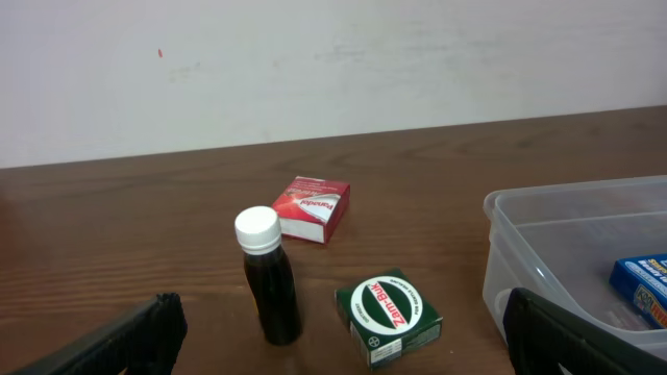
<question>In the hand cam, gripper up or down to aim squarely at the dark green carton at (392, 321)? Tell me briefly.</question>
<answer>Go down.</answer>
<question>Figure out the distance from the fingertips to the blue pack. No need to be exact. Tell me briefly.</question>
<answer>29 cm.</answer>
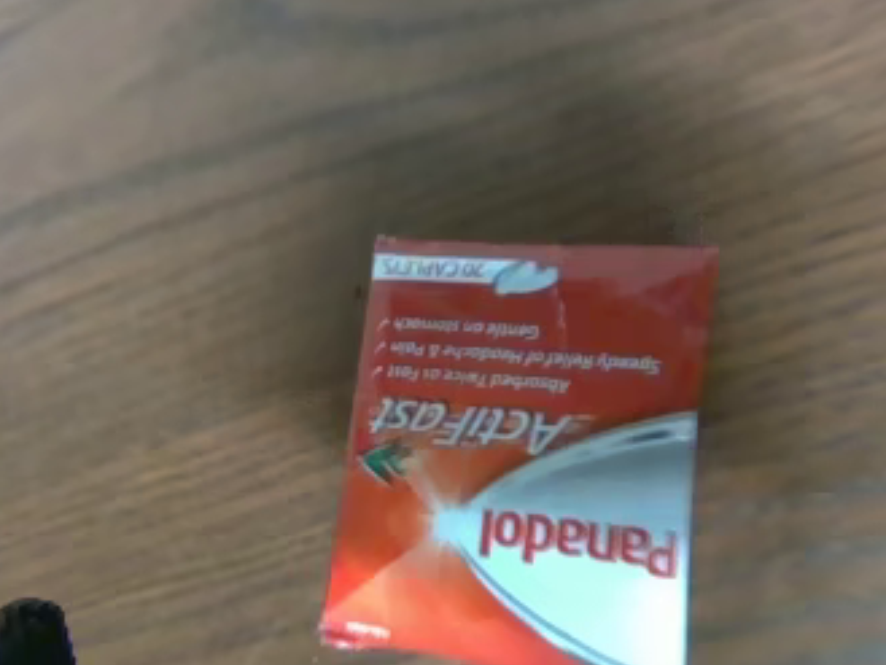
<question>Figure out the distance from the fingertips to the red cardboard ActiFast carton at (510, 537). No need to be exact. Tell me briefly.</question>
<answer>7 cm.</answer>
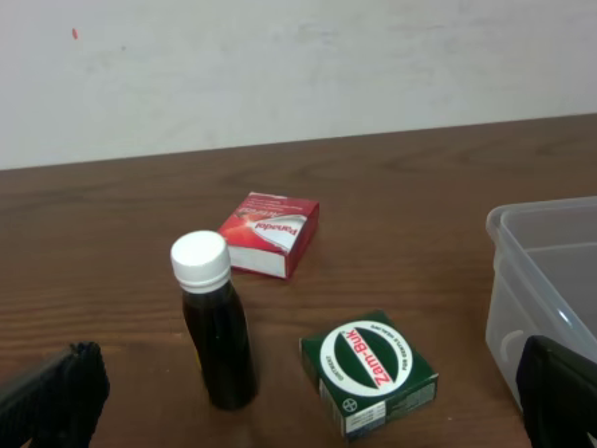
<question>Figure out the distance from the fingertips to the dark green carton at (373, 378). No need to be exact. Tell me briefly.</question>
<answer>17 cm.</answer>
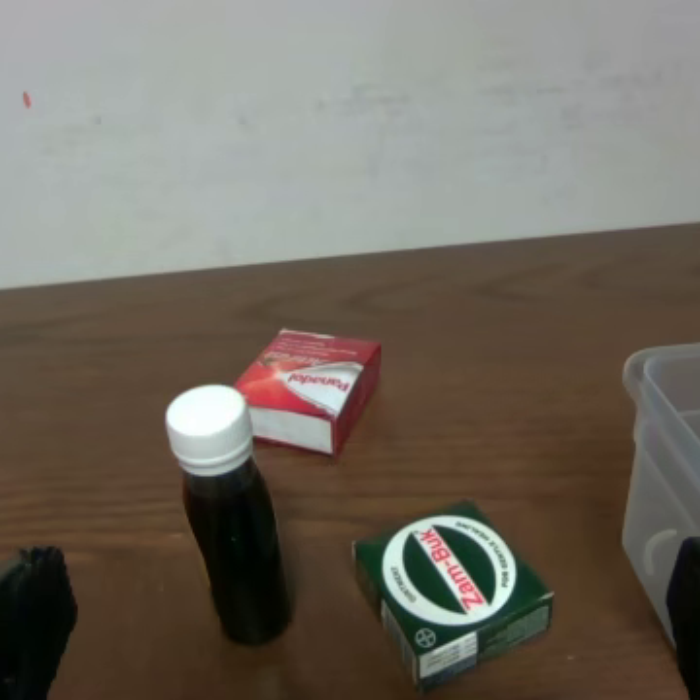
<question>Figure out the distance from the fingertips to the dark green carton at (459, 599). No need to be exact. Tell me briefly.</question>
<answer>17 cm.</answer>
